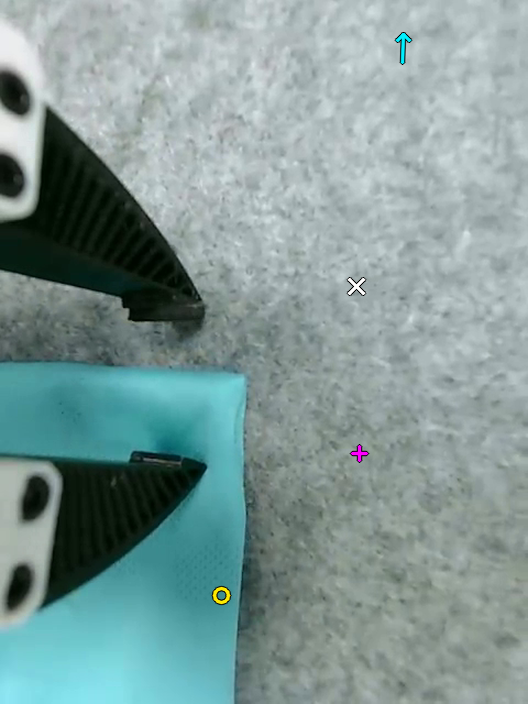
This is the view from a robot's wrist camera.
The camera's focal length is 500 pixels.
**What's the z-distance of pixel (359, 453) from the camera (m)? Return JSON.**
{"result_m": 0.111}

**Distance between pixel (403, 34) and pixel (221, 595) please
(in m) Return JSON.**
{"result_m": 0.129}

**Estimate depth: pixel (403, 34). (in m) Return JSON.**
{"result_m": 0.104}

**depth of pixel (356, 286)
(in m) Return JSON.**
{"result_m": 0.109}

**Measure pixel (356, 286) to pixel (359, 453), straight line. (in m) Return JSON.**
{"result_m": 0.037}

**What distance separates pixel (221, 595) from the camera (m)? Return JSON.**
{"result_m": 0.117}

